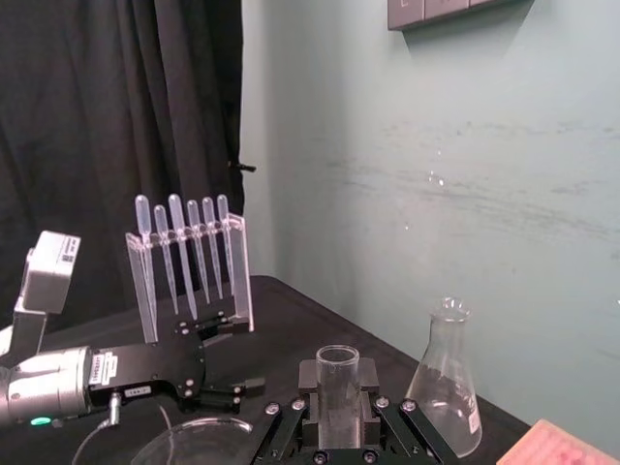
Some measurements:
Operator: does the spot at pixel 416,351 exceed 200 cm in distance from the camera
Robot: no
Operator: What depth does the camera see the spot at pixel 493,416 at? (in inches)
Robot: 17.0 in
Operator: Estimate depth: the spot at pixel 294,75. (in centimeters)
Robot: 108.3 cm
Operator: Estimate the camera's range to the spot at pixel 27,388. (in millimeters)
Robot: 297 mm
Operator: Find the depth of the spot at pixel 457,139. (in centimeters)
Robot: 71.0 cm
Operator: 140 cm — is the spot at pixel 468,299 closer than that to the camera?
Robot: yes
